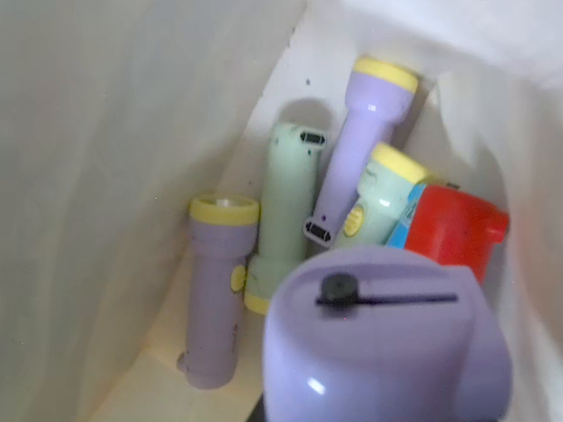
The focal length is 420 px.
pixel (238,416) camera distance (centimetres) ... 28
foreground pick, pixel (301,375) vs pixel (271,209) ... pixel (301,375)
shallower of pixel (292,245) and pixel (304,300) ... pixel (304,300)
depth of pixel (471,295) (centimetres) ... 7
direct distance pixel (7,10)–pixel (301,375) (centimetres) ... 9
pixel (7,10) camera depth (centimetres) ... 10
